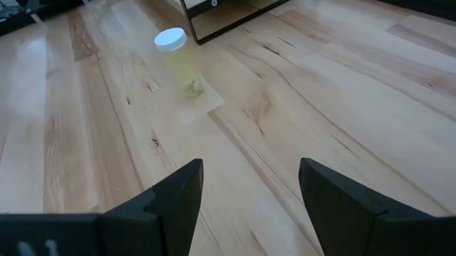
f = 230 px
Prompt: Should you shift left or right to be lined up with the pale yellow bottle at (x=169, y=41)? Tell me briefly.
Response: Left, I think.

Prompt: Homework: in the wrist camera image, how far above or below the gripper axis is the pale yellow bottle? Tell me briefly.
Response: The pale yellow bottle is 5.5 cm up.

Prompt: What's the approach-axis offset to the pale yellow bottle from the fingertips? Tell me briefly.
Response: 10.4 cm or so.

